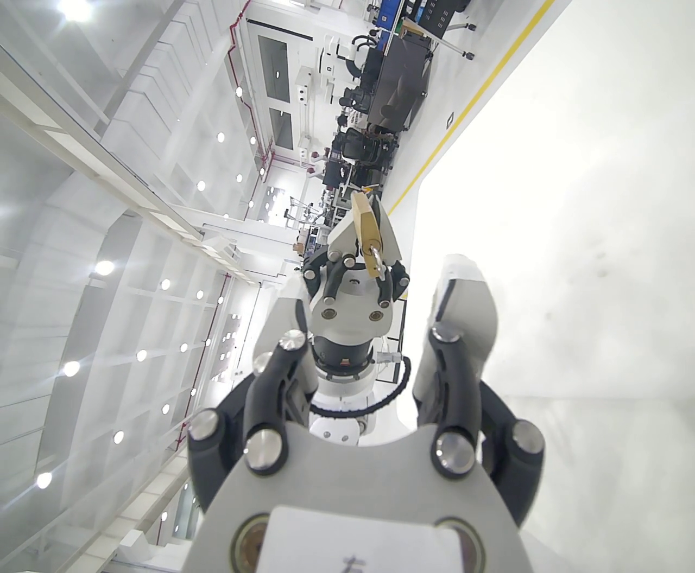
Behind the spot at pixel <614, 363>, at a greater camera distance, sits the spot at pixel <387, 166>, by 4.17 m.
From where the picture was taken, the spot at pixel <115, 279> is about 3.22 m away.
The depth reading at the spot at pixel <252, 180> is 5.91 m.
